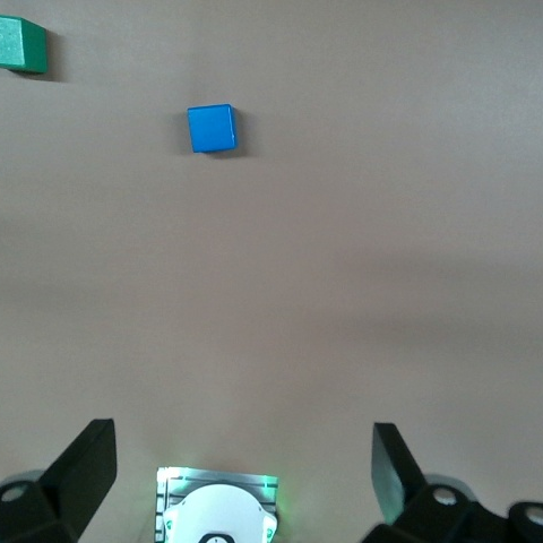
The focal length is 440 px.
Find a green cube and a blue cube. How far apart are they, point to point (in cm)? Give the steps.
Green cube: at (11, 41), depth ~ 46.5 cm
Blue cube: at (210, 128), depth ~ 49.8 cm
Offset across the image ~ 22.5 cm
Depth offset = 49.8 - 46.5 = 3.3 cm
Total distance = sqrt(offset across the image**2 + depth offset**2) = sqrt(22.5**2 + 3.3**2) = 22.7 cm
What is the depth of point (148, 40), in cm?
51.2
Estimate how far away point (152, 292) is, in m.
0.608
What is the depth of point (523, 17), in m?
0.513
